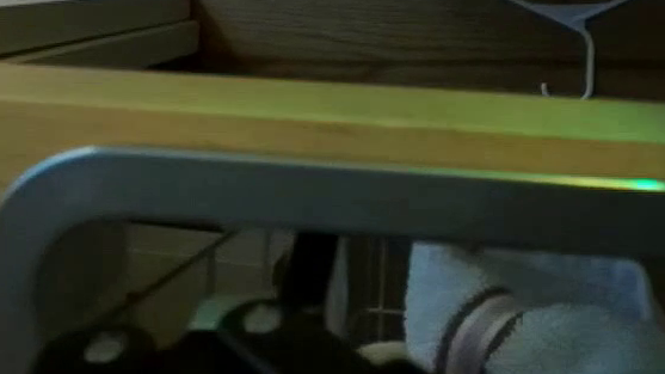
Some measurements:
Operator: How much distance separates the camera from point (408, 56)? Tell me briefly.
Robot: It's roughly 34.6 inches from the lens.
Operator: Need depth of point (431, 19) from the camera. Tell me briefly.
Robot: I'd say 33.9 inches.
Operator: how far away is point (431, 19) from point (301, 74)
Tell me briefly.
Robot: About 5.8 inches apart.
